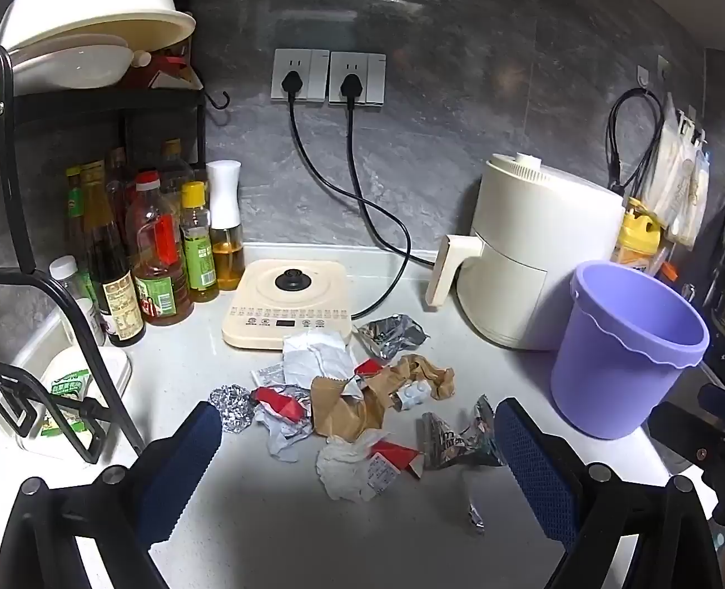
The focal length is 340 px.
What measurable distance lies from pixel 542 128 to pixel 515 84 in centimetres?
9.8

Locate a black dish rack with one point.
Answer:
(23,229)

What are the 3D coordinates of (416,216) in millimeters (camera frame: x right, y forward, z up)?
(96, 590, 138)

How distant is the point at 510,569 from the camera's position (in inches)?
7.78

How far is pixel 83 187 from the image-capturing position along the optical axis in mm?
287

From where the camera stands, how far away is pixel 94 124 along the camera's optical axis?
1.175 ft

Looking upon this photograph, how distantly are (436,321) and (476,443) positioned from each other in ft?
0.853

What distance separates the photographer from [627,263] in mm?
574

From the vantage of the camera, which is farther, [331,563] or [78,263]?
[78,263]

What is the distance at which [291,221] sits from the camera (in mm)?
576

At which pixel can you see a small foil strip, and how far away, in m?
[474, 516], 0.242 m

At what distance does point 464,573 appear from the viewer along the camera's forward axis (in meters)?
0.199

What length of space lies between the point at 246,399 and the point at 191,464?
0.240 metres

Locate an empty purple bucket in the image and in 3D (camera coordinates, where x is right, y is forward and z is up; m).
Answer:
(630, 352), at (0.258, 0.251, -0.052)

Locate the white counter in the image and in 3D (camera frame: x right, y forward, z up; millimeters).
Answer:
[301, 552], at (-48, 210, -203)

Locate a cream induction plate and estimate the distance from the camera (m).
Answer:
(284, 302), 0.476 m

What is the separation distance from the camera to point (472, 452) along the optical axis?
267 millimetres

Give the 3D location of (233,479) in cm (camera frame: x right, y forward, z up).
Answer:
(-11.7, 26.1, -16.6)

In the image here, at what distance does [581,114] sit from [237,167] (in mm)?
629

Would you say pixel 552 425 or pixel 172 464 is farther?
pixel 552 425

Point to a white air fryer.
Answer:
(530, 263)

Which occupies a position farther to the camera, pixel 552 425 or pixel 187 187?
pixel 187 187

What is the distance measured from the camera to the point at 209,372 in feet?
1.233
